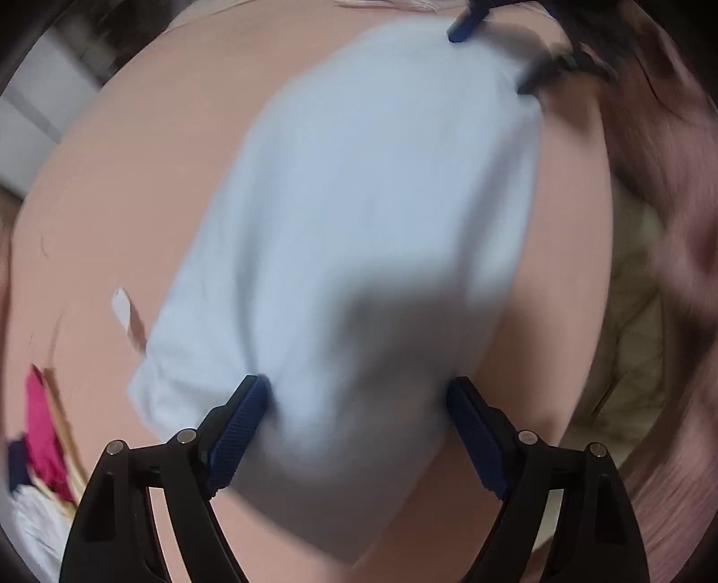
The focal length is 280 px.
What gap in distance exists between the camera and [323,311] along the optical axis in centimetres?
12.9

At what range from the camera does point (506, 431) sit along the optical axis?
7.6cm

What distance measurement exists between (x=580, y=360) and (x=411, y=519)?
0.135 m

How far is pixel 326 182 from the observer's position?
14.4 cm

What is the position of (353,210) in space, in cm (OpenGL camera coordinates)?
(-0.1, 5.0, -13.9)

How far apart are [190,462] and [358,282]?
10.3 centimetres

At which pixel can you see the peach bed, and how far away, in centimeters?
(148,148), 20.7 centimeters

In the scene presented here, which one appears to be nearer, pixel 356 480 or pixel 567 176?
pixel 356 480

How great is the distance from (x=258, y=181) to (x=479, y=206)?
0.128m

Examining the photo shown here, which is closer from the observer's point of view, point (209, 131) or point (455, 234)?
point (455, 234)

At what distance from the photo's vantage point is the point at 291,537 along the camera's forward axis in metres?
0.113

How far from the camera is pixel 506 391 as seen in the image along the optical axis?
0.414ft

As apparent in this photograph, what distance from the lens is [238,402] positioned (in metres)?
0.096

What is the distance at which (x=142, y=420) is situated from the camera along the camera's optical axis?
138mm

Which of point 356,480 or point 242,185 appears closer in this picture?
point 356,480

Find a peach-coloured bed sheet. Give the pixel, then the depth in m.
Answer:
[157,180], 0.189 m

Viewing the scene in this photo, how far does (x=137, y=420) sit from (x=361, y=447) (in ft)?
0.525

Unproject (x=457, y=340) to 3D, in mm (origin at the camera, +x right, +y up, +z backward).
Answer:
(50, -17, -128)

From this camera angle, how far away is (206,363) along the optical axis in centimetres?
13.6
